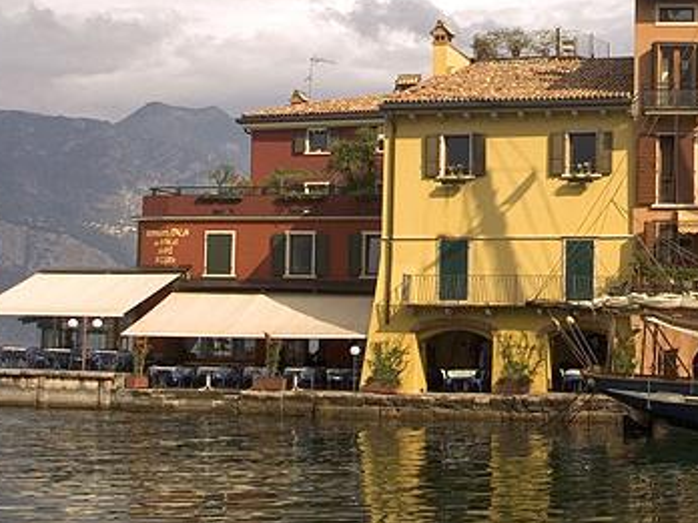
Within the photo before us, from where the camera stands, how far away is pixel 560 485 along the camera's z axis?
15533 millimetres

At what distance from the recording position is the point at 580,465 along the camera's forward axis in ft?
57.9

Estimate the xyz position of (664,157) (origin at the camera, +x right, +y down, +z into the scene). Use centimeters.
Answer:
(595, -197, 2617)

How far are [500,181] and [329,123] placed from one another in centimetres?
861

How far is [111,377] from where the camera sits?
1076 inches

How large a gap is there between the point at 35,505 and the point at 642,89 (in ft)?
52.8

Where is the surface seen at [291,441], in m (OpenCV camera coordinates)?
(-0.84, 2.66, 20.79)

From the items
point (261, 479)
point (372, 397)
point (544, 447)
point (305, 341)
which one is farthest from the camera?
point (305, 341)

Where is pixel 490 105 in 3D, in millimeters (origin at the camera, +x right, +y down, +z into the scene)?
(2698, -2985, 26668)

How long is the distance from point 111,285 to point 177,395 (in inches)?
205

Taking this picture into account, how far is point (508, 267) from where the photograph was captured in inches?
1047

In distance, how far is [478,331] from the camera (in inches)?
1049

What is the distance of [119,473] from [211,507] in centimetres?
331

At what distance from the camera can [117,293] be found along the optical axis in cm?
3029

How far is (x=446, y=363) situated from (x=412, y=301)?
2568 mm

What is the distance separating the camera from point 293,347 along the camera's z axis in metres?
30.0

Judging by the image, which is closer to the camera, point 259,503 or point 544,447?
point 259,503

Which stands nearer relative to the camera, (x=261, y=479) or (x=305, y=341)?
(x=261, y=479)

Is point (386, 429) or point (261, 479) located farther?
point (386, 429)

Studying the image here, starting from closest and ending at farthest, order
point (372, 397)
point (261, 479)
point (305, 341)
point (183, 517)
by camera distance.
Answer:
1. point (183, 517)
2. point (261, 479)
3. point (372, 397)
4. point (305, 341)

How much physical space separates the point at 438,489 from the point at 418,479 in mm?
919

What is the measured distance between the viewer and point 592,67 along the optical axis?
28106 millimetres

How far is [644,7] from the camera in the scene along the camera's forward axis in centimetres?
2637
